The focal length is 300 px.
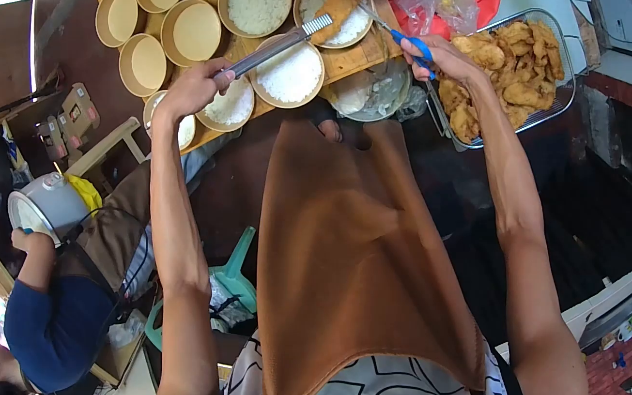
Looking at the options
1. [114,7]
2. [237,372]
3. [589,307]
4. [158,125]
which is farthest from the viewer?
[589,307]

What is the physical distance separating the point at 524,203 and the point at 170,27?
2.412ft

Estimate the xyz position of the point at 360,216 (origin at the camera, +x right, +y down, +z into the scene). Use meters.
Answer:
(0.079, 0.034, 0.525)

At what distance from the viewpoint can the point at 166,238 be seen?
0.364 m

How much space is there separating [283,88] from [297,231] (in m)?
0.293

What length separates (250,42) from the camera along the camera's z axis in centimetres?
54.4

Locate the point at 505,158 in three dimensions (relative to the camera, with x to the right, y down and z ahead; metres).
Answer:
(0.275, -0.052, 0.366)

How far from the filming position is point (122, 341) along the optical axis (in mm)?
1385

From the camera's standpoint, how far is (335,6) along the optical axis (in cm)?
44.4

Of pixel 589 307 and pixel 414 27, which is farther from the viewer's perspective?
pixel 589 307

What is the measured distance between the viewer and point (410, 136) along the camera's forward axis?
1.493 metres

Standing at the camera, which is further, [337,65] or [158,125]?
[337,65]

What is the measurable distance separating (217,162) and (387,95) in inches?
37.21

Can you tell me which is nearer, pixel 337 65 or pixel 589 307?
pixel 337 65

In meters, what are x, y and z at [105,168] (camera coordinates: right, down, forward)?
(-1.328, -0.147, 1.525)

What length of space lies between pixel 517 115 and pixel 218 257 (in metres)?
1.812

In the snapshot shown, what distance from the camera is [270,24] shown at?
0.498 m

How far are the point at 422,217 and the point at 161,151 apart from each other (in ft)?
1.231

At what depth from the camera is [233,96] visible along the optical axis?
0.585 meters

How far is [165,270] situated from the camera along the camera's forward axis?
1.185 ft

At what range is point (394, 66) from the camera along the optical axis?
2.748 feet

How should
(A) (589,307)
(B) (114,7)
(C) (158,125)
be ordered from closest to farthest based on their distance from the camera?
(C) (158,125) < (B) (114,7) < (A) (589,307)

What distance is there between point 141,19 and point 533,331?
850 mm
